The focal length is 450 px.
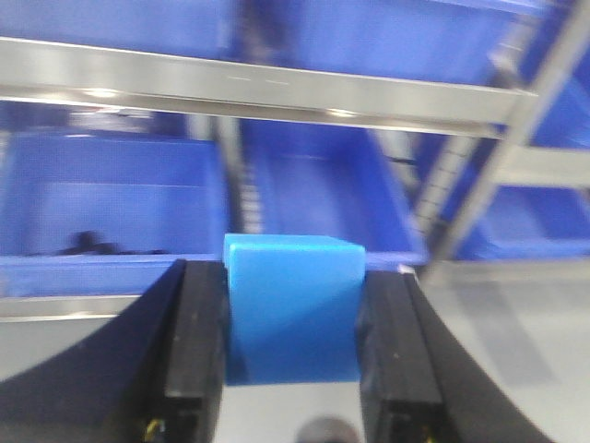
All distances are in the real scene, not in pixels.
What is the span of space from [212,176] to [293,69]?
0.418 meters

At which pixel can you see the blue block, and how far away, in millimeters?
(293, 295), 112 millimeters

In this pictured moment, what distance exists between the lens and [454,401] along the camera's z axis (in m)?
0.071

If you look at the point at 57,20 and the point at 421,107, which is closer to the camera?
the point at 57,20

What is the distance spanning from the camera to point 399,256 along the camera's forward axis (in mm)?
1052

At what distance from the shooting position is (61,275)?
0.820 meters

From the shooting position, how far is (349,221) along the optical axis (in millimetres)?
1264

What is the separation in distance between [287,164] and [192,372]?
3.833ft

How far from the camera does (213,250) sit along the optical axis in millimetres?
979

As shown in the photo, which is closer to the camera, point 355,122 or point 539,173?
point 355,122

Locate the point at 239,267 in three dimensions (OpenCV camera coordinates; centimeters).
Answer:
(-1.1, 1.6, 10.9)

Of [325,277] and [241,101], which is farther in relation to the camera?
[241,101]

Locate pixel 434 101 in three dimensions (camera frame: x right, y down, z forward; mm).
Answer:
(256, -170, 778)

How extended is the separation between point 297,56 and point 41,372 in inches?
27.69

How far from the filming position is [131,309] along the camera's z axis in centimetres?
9.0

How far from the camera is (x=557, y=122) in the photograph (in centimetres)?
99.0

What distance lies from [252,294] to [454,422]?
55 mm

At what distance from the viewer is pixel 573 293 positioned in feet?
4.416
